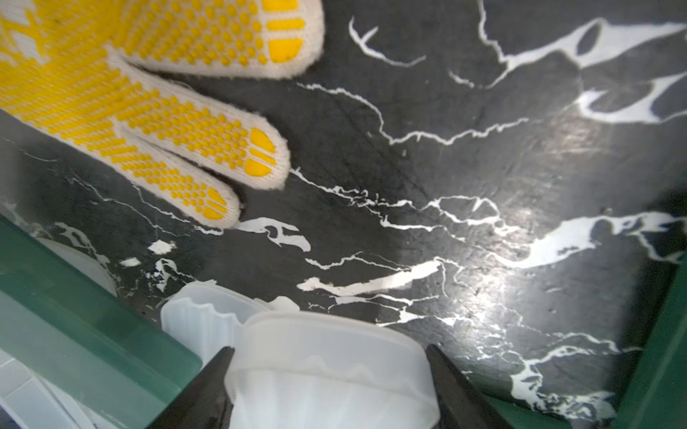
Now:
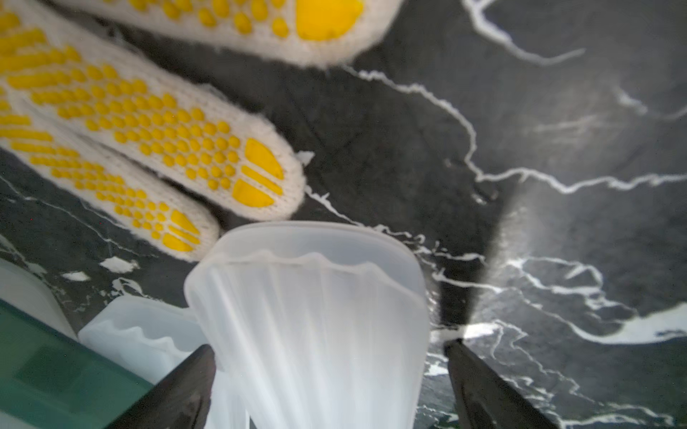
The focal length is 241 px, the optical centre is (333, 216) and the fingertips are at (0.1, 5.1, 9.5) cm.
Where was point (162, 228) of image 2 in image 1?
[202, 203]
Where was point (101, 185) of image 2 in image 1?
[163, 178]
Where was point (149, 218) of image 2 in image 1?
[194, 197]
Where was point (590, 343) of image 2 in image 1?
[512, 269]
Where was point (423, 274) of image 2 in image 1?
[374, 224]
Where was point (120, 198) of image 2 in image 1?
[175, 186]
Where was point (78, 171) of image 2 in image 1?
[150, 170]
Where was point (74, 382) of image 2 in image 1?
[129, 334]
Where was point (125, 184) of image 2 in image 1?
[179, 173]
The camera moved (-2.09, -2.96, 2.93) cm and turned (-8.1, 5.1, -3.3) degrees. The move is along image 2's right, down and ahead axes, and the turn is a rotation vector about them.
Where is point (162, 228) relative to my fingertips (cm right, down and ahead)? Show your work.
Same point in image 1: (202, 203)
Lens distortion: small
Without the rotation = (202, 203) rotated by (8.1, -5.1, 3.3) degrees = (172, 158)
Parallax in y = 158 − 228 = -70 px
Pixels from centre = 158 − 216 = -58 px
Depth = (focal length × move down − pixels from centre × move ahead) ÷ parallax = (241 × (-2.96) − (-58) × 2.93) ÷ (-70) = (-713.36 − (-169.94)) ÷ (-70) = -543.42 ÷ (-70) = 7.8 cm
Right of the camera = (x − centre x) × depth ÷ focal length = (162 − 333) × 7.8 ÷ 241 = -5.5 cm
Down from the camera = (y − centre y) × depth ÷ focal length = (228 − 216) × 7.8 ÷ 241 = 0.4 cm
From the fingertips = (right, down, depth) − fingertips = (-5.5, 0.4, 7.8) − (0.1, 5.1, 9.5) = (-5.6, -4.7, -1.7) cm
Between the fingers? no
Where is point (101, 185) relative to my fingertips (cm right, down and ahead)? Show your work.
Same point in image 1: (163, 178)
Lens distortion: small
Without the rotation = (163, 178) rotated by (8.1, -5.1, 3.3) degrees = (125, 126)
Parallax in y = 126 − 185 = -59 px
Pixels from centre = 126 − 216 = -90 px
Depth = (focal length × move down − pixels from centre × move ahead) ÷ parallax = (241 × (-2.96) − (-90) × 2.93) ÷ (-59) = (-713.36 − (-263.7)) ÷ (-59) = -449.66 ÷ (-59) = 7.6 cm
Right of the camera = (x − centre x) × depth ÷ focal length = (101 − 333) × 7.6 ÷ 241 = -7.3 cm
Down from the camera = (y − centre y) × depth ÷ focal length = (185 − 216) × 7.6 ÷ 241 = -1.0 cm
From the fingertips = (right, down, depth) − fingertips = (-7.3, -1.0, 7.6) − (0.1, 5.1, 9.5) = (-7.4, -6.1, -1.9) cm
Between the fingers? no
